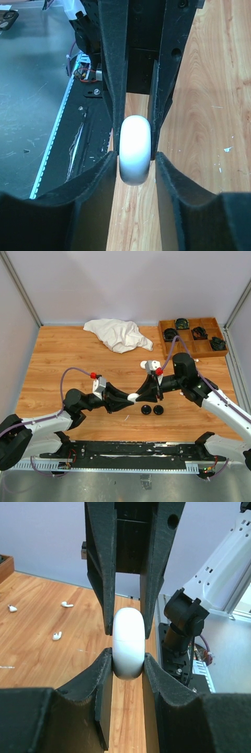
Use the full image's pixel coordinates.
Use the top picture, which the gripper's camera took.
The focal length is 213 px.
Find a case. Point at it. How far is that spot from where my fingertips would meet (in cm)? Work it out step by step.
Where the fingertips would meet: at (135, 157), depth ≈ 14.9 cm
Case: at (136, 143), depth ≈ 13.3 cm
Ahead = object depth - fingertip depth = 13.3 - 14.9 = -1.6 cm
Right of the fingertips ≈ 0.1 cm
Down from the fingertips ≈ -1.1 cm
Straight-line distance = √(ahead² + right² + down²) = √((-1.6)² + 0.1² + (-1.1)²) = 1.9 cm
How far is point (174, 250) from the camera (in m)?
0.070
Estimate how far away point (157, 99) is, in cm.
15.8
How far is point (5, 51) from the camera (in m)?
0.587
